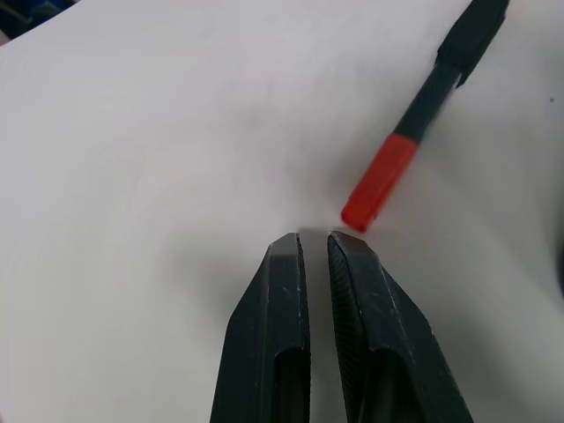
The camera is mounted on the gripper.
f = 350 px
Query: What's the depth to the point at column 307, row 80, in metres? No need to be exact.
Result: 0.12 m
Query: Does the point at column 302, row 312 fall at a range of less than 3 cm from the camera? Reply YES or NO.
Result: NO
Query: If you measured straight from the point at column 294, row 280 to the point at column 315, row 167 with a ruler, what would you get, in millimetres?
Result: 52 mm
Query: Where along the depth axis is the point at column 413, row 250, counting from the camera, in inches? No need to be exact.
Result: 4 in
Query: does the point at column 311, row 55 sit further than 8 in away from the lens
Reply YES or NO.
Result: NO
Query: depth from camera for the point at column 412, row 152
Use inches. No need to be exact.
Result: 4 in
